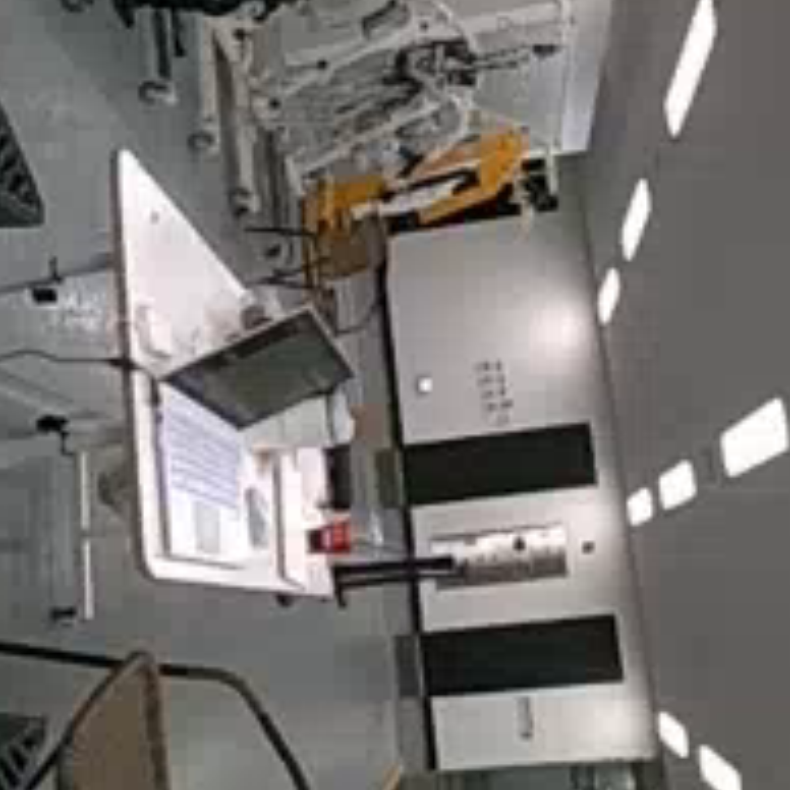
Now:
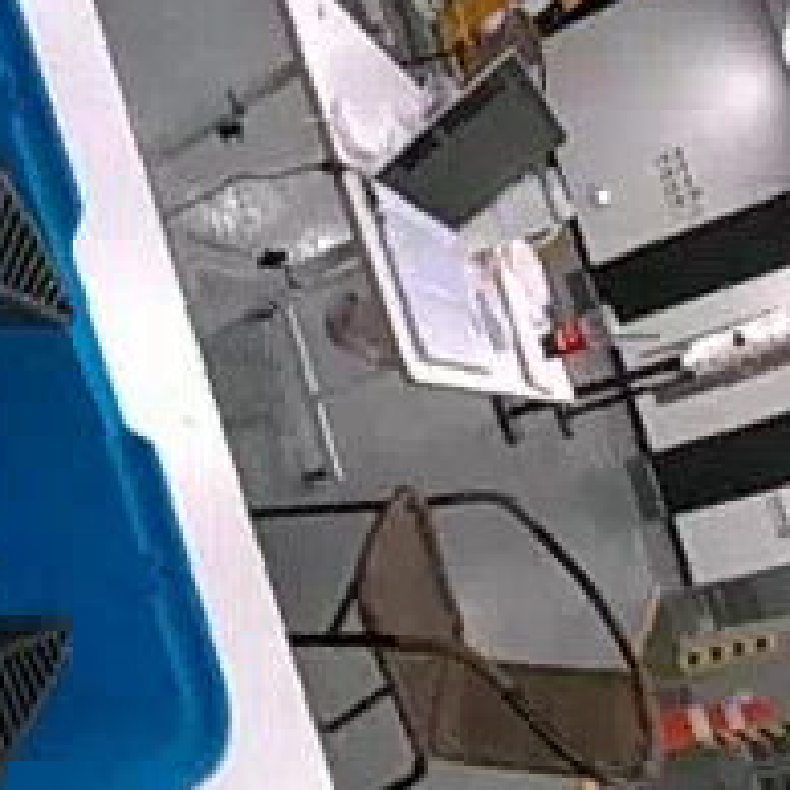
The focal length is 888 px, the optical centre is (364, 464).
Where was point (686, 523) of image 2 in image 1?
[440, 707]
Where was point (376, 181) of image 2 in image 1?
[164, 382]
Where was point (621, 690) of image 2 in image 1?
out of view
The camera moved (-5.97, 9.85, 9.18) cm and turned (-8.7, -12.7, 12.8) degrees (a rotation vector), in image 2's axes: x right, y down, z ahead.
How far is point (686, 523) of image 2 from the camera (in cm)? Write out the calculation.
Same point in image 1: (440, 707)
Lens distortion: small
Corrected for the turn = (440, 707) rotated by (8.7, 12.7, -12.8) degrees = (678, 530)
Disparity in x = 678 - 686 = -8 px, too small to triangulate
Depth by eye: about 934.5 cm
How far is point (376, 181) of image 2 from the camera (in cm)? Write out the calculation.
Same point in image 1: (164, 382)
Lens distortion: small
Corrected for the turn = (164, 382) rotated by (8.7, 12.7, -12.8) degrees = (333, 273)
Disparity in y = 273 - 181 = 92 px
Pixels from centre = 273 - 464 = -191 px
Depth = (focal length * move down - pixels from centre * move ahead) / disparity = (888 * 9.85 - (-191) * 9.18) / 92 = (8746.8 - (-1753.38)) / 92 = 10500.18 / 92 = 114.1 cm
